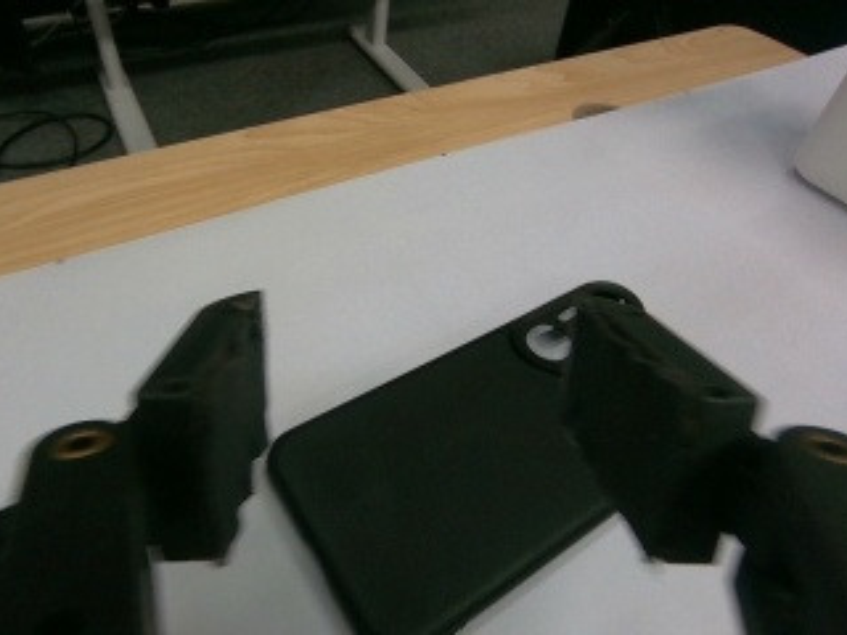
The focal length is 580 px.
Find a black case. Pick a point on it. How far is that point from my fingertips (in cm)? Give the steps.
Where the fingertips would meet: at (417, 351), depth ≈ 11.2 cm
Black case: at (440, 488), depth ≈ 17.9 cm
Ahead = object depth − fingertip depth = 17.9 − 11.2 = 6.7 cm
Right of the fingertips ≈ 1.4 cm
Down from the fingertips ≈ 4.7 cm
Straight-line distance = √(ahead² + right² + down²) = √(6.7² + 1.4² + 4.7²) = 8.3 cm
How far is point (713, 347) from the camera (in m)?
0.238
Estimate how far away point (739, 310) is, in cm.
25.4
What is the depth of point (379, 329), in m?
0.231
